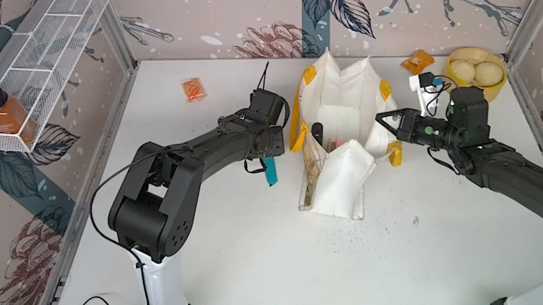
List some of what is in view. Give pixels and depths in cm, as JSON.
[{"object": "clear acrylic shelf", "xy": [68, 10], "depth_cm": 91.0}, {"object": "orange wrapped candy", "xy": [420, 60], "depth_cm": 121.4}, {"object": "orange snack packet", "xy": [193, 90], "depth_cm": 113.7}, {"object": "yellow bowl with buns", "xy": [478, 68], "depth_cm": 112.5}]
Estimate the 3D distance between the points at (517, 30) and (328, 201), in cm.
78.0
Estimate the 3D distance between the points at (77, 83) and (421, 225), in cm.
90.4
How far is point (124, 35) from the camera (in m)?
1.20
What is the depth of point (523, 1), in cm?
114.9
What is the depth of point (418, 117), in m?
0.79
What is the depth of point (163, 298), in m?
0.58
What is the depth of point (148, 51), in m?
1.25
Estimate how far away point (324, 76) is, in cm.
97.8
